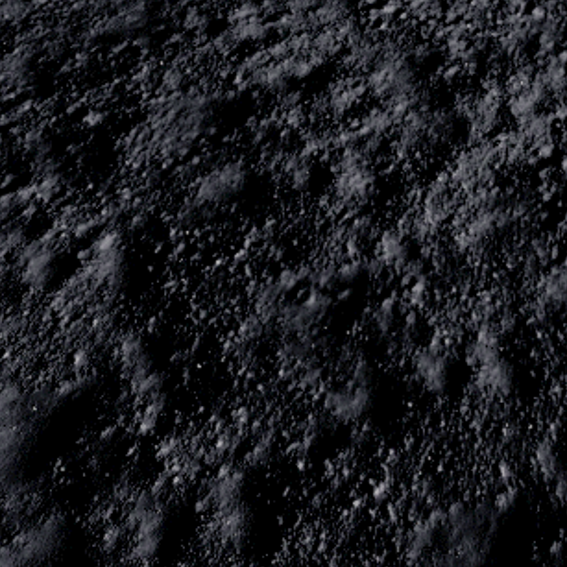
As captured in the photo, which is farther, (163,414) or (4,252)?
(4,252)

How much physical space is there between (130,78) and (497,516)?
9.39 m

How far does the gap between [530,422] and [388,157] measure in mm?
5253

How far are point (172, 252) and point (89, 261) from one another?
3.74 feet

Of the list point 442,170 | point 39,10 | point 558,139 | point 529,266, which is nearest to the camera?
point 529,266

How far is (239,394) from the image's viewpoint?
8.16 m

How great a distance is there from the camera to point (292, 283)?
9.11 metres

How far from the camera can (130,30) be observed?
11903 millimetres

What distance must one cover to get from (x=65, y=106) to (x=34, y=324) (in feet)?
13.3

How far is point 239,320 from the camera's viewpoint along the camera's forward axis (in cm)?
877

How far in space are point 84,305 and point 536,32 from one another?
11235mm

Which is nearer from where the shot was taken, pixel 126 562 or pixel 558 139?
pixel 126 562

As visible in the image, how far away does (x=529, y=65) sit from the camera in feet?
40.4

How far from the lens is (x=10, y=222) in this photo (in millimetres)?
9642

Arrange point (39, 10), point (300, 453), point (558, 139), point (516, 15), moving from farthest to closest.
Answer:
point (516, 15), point (39, 10), point (558, 139), point (300, 453)

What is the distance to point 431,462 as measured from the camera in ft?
24.8

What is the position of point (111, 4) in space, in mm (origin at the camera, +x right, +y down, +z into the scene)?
(-3023, -5160, 12241)

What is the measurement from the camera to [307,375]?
27.2 feet

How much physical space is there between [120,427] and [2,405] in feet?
4.81

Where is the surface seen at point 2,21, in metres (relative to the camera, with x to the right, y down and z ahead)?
(-4.71, -4.53, 11.84)

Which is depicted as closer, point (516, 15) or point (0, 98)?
point (0, 98)

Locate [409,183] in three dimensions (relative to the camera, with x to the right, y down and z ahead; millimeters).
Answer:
(2259, -1730, 10244)

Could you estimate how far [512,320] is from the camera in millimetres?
8748
